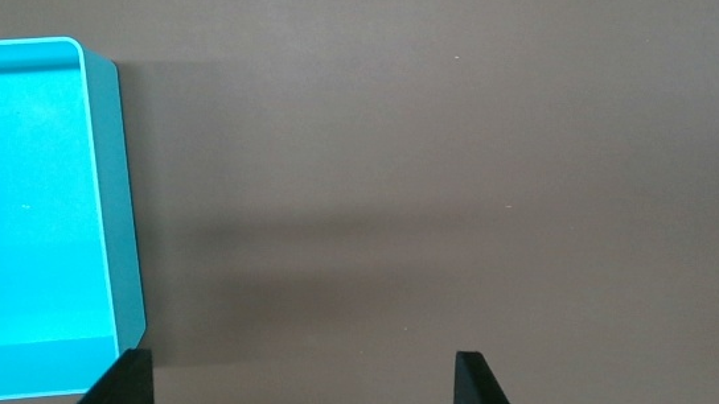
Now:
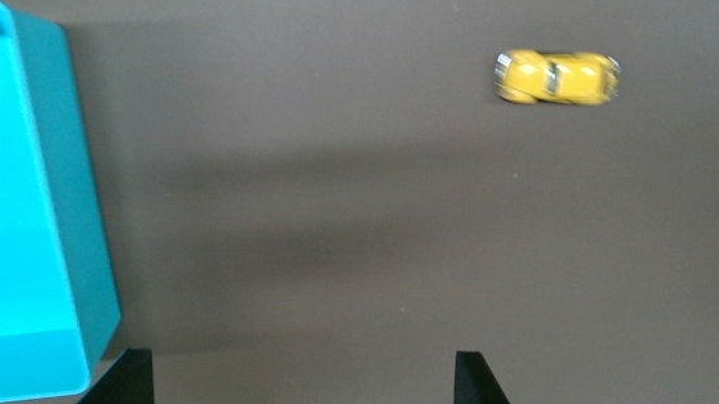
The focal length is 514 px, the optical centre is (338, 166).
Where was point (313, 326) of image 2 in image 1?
[324, 344]
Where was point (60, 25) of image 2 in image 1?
[113, 62]
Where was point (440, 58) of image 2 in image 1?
[444, 101]
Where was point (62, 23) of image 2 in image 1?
[116, 60]
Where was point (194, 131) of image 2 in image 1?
[225, 159]
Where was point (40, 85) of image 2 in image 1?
[98, 112]
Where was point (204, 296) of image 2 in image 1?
[224, 311]
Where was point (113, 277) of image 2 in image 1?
[142, 291]
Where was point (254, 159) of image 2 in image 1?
[276, 185]
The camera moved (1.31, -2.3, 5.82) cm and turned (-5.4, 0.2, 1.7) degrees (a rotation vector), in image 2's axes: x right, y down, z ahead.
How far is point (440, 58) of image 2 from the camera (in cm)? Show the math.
Match in image 1: (444, 101)
Lens distortion: small
With the camera's turn undone = (444, 101) rotated by (5.4, -0.2, -1.7) degrees = (441, 48)
Shift in y = 48 - 58 = -10 px
Pixels from centre = 48 - 166 = -118 px
Depth = (focal length * move down - pixels from centre * move ahead) / shift = (514 * (-2.3) - (-118) * 5.82) / (-10) = (-1182.2 - (-686.76)) / (-10) = -495.44 / (-10) = 49.5 cm
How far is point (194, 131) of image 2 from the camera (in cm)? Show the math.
Match in image 1: (225, 159)
Lens distortion: small
With the camera's turn undone = (225, 159) rotated by (5.4, -0.2, -1.7) degrees = (222, 114)
Shift in x = 222 - 194 = 28 px
Pixels from centre = 222 - 338 = -116 px
Depth = (focal length * move right - pixels from centre * move ahead) / shift = (514 * 1.31 - (-116) * 5.82) / 28 = (673.34 - (-675.12)) / 28 = 1348.46 / 28 = 48.2 cm
